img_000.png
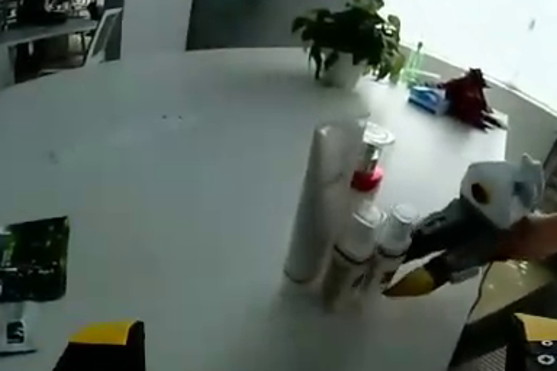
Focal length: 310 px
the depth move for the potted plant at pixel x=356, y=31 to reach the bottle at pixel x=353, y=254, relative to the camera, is closer
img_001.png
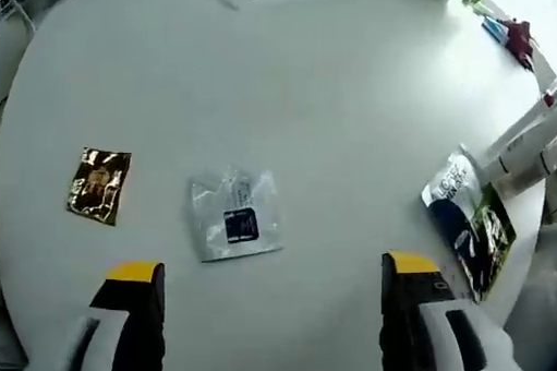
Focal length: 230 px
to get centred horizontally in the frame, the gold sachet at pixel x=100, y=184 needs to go right.
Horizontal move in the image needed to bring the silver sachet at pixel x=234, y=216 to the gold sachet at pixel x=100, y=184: left.
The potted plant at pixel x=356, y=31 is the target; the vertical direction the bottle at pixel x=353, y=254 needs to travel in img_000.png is up.
